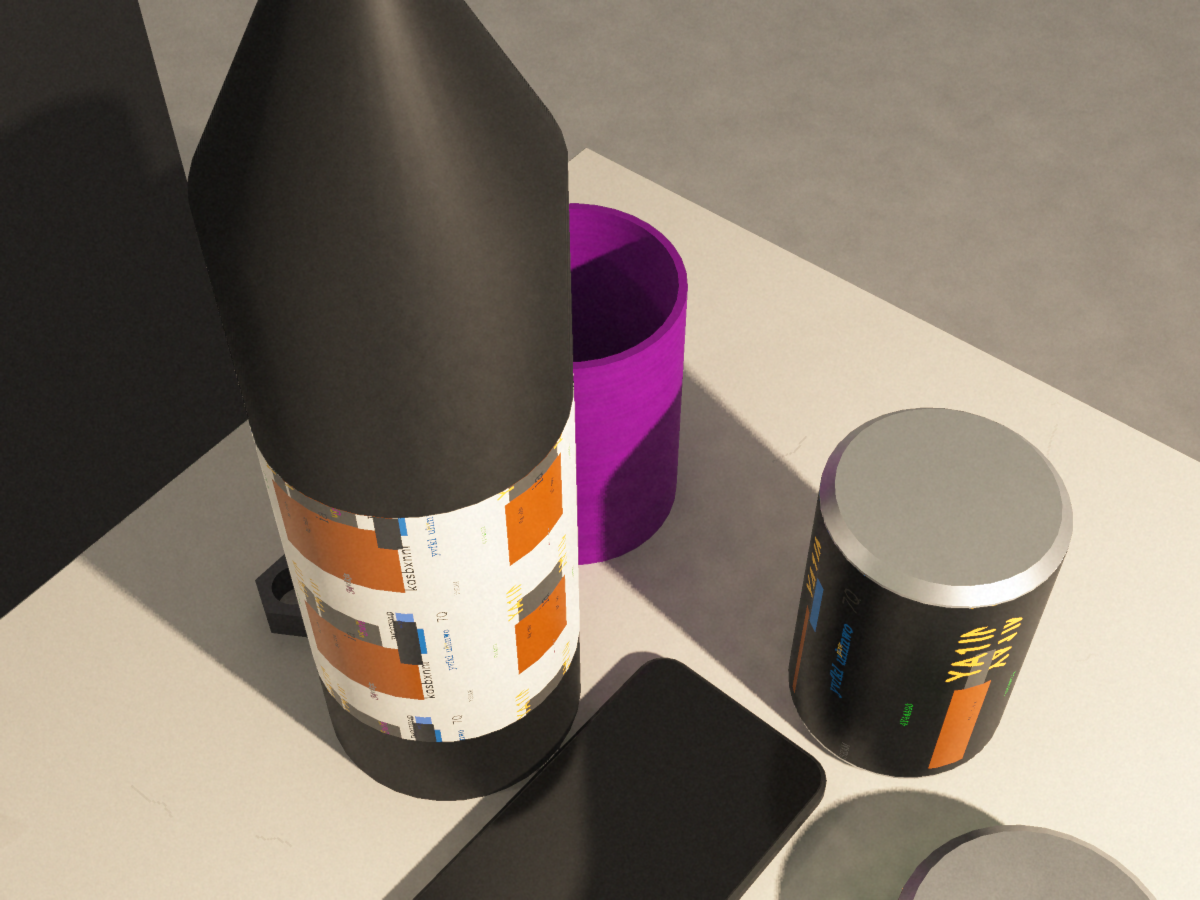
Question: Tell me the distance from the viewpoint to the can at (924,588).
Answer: 1.4 ft.

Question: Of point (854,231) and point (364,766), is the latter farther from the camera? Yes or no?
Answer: No.

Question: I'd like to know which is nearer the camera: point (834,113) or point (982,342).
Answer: Point (982,342).

